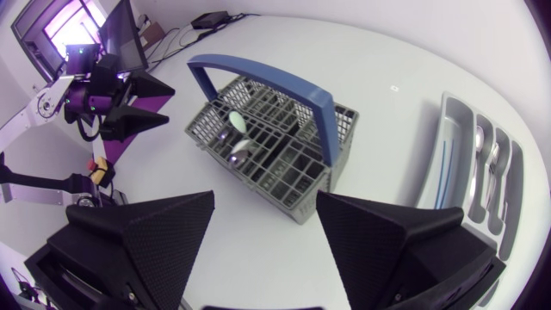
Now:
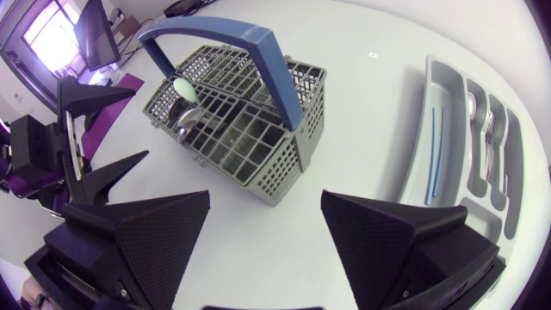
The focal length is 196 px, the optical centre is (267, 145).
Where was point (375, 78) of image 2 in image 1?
[395, 112]
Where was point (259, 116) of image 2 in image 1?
[303, 152]
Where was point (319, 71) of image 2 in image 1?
[353, 113]
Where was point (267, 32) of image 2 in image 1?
[328, 96]
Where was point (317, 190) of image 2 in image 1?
hidden
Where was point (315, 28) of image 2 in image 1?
[342, 58]
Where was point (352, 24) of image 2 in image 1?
[376, 55]
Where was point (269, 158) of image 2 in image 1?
[312, 188]
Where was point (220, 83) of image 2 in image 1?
[266, 115]
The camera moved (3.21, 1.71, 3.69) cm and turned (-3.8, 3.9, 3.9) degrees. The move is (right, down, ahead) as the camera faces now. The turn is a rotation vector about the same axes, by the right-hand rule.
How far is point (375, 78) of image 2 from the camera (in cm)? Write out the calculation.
In image 1: (395, 112)
Lens distortion: too large to triangulate
Depth by eye ≈ 31.3 cm
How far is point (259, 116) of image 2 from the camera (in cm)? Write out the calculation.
In image 1: (303, 152)
Lens distortion: small
With the camera's turn undone = (303, 152) rotated by (3.8, -3.9, -3.9) degrees = (289, 137)
Disparity in x = 289 − 259 = 30 px
Pixels from centre = 289 − 267 = 22 px
Depth = (focal length × move right − pixels from centre × move ahead) ÷ disparity = (196 × 3.21 − 22 × 3.69) ÷ 30 = (629.16 − 81.18) ÷ 30 = 547.98 ÷ 30 = 18.3 cm
